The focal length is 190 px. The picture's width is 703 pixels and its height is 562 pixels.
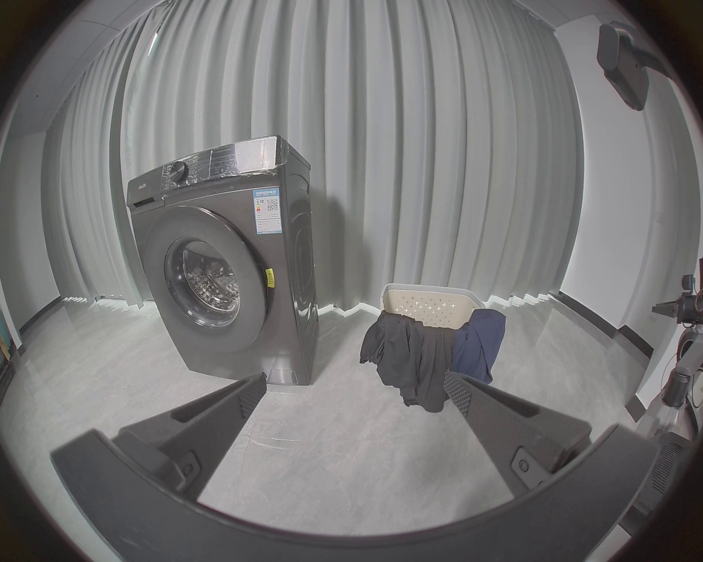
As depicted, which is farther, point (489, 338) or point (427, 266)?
point (427, 266)

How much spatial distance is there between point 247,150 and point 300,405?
2.702 ft

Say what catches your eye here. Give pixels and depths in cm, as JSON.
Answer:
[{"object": "basket", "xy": [428, 303], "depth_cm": 77.7}]

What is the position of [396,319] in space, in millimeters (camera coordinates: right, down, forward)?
(133, 113, 541)

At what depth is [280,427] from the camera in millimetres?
533

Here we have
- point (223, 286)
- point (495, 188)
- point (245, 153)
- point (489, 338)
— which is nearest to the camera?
point (245, 153)

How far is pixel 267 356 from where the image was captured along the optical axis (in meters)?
0.616

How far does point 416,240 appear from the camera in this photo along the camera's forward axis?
1.038m

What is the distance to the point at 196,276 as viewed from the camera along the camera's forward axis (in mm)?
566

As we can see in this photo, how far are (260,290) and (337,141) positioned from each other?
834 millimetres

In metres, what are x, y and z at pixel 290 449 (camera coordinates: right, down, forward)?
(-0.194, 0.537, 0.465)

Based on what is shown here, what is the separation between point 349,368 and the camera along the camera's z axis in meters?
0.801

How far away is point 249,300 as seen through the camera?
48.3 centimetres

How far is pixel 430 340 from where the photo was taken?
534 millimetres

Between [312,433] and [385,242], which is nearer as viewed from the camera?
[312,433]

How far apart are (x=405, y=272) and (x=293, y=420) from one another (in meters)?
0.959

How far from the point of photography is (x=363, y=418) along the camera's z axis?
583 mm

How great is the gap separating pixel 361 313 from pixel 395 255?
42.2 centimetres
